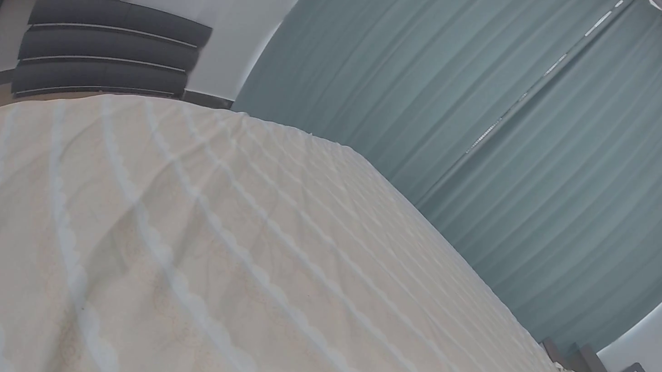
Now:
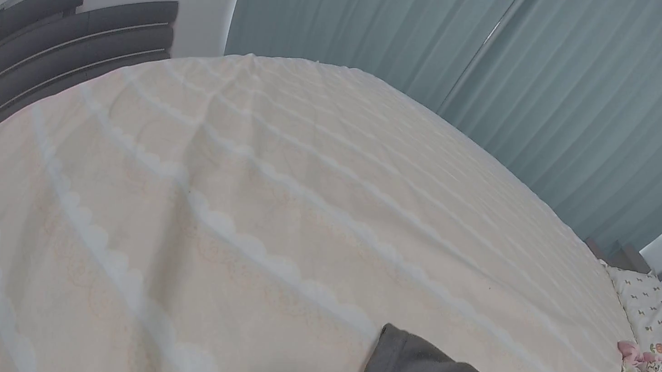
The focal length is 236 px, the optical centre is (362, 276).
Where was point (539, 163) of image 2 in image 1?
[506, 265]
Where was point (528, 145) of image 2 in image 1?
[497, 247]
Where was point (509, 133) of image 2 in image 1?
[482, 233]
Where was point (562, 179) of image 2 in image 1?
[527, 282]
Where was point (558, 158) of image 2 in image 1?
[526, 262]
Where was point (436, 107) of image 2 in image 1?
[416, 198]
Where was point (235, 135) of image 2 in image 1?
[165, 226]
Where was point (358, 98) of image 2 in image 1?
[334, 185]
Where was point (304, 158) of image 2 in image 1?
[230, 270]
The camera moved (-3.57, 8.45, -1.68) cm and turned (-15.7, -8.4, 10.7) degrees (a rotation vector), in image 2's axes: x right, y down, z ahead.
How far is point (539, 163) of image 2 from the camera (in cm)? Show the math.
Match in image 1: (506, 265)
Lens distortion: too large to triangulate
Depth by eye: about 108.5 cm
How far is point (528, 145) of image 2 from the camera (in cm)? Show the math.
Match in image 1: (497, 247)
Lens distortion: too large to triangulate
Depth by eye: about 105.6 cm
